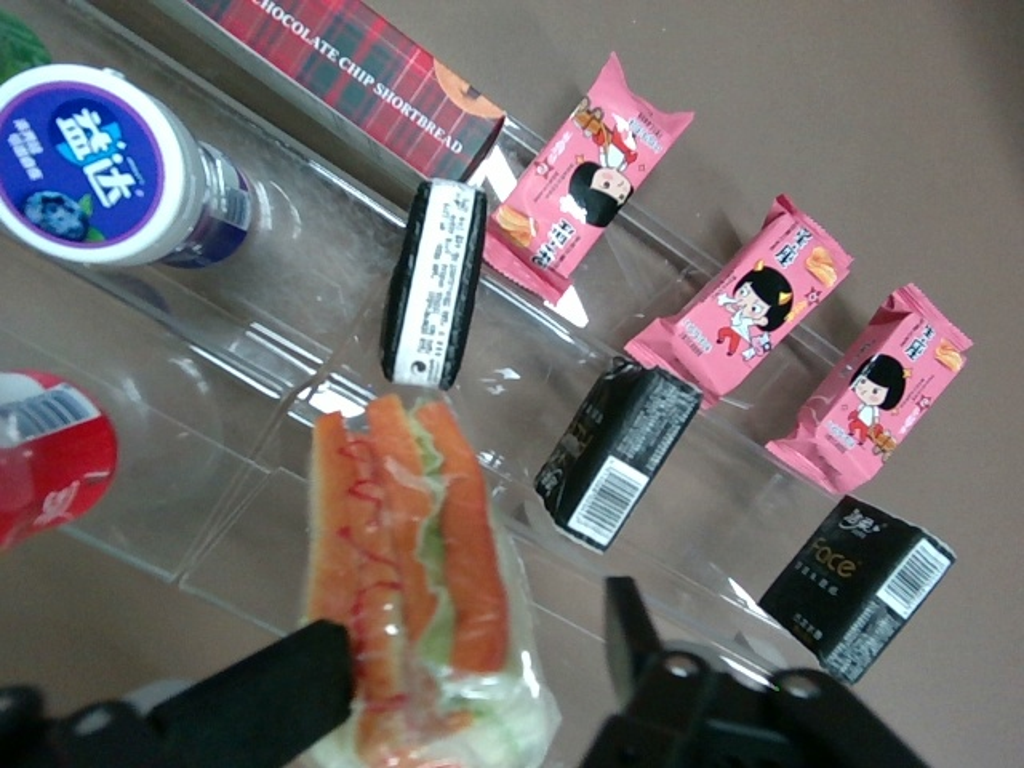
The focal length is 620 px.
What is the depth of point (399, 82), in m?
0.24
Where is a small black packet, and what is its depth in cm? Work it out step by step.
Location: (637, 408)
Edge pixels: (561, 528), (663, 371)
Size in the image = √((663 - 561)² + (528 - 371)²) = 187 px
True size ≈ 7.2 cm
Distance = focal length · true size / size in the image = 620 · 7.2 / 187 = 23.9 cm
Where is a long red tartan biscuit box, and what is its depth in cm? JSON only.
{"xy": [340, 48], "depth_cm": 23.2}
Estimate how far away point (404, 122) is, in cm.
24.0
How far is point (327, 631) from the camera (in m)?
0.12
